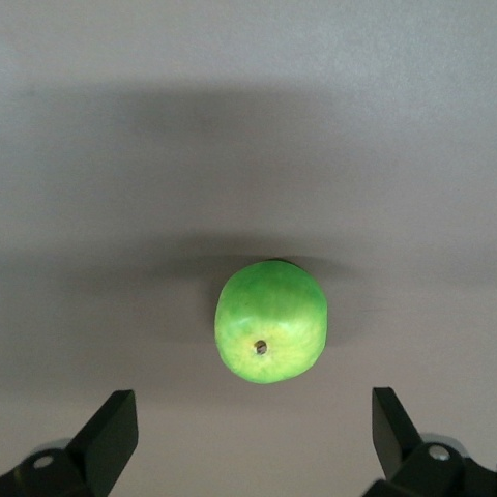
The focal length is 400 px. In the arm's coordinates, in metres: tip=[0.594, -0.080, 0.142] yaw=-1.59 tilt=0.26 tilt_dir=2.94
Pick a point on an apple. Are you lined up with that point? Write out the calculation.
Apple: at (270, 321)
Spot straight below the gripper: (269, 288)
Error right in the image ≈ 0.001 m
Error up in the image ≈ -0.015 m
Image right, in the arm's axes = (cos(yaw), sin(yaw)) = (cos(-1.59), sin(-1.59)) = (-0.019, -1.000)
Image up, in the arm's axes = (-sin(yaw), cos(yaw)) = (1.000, -0.019)
Move = error right * image right + error up * image up = 0.001 * (-0.019, -1.000) + (-0.015) * (1.000, -0.019) = (-0.015, -0.001) m
Goal = tip + move = (0.594, -0.080) + (-0.015, -0.001) = (0.579, -0.081) m
Distance to move = sqrt((-0.015)^2 + (-0.001)^2) = 0.015 m
Lined up (within 0.02 m)? 0.015 < 0.02, so yes
